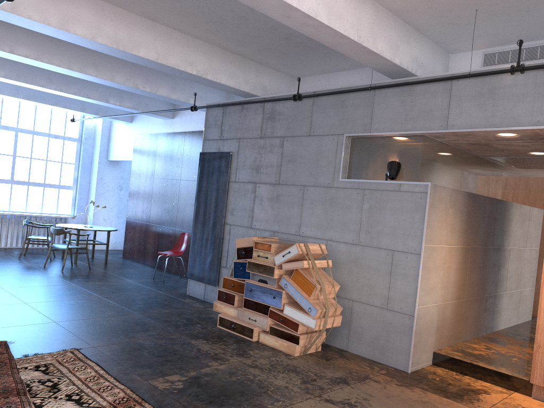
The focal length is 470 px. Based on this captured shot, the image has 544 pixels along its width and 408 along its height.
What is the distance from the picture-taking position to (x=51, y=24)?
5336mm

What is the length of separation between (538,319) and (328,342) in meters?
2.48

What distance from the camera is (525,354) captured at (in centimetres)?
596

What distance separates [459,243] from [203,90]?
5638mm

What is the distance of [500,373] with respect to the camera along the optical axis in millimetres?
5122

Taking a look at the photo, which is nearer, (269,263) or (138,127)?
(269,263)

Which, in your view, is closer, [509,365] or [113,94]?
[509,365]

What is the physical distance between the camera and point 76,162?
1295 centimetres

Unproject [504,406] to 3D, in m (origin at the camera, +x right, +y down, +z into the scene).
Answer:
(2.06, 1.86, 4.56)

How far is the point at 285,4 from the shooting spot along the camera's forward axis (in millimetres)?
4117

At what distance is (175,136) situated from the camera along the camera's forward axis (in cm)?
1073

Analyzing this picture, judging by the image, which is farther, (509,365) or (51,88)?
(51,88)

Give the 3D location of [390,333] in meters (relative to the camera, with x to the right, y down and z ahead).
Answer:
(1.14, 1.38, 5.47)

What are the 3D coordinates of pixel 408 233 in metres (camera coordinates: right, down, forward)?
(1.33, 0.22, 5.39)

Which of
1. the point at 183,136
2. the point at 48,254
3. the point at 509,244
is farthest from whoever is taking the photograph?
the point at 183,136

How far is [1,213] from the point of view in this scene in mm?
11450

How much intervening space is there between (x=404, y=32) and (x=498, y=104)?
4.71ft

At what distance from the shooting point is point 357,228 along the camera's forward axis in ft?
19.3

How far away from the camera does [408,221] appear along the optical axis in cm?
539

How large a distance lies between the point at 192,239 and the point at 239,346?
3065 millimetres

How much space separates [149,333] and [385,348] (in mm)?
2845

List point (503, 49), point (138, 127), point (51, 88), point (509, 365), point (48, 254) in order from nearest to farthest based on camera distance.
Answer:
point (509, 365), point (503, 49), point (51, 88), point (48, 254), point (138, 127)

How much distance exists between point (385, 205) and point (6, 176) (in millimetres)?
10331
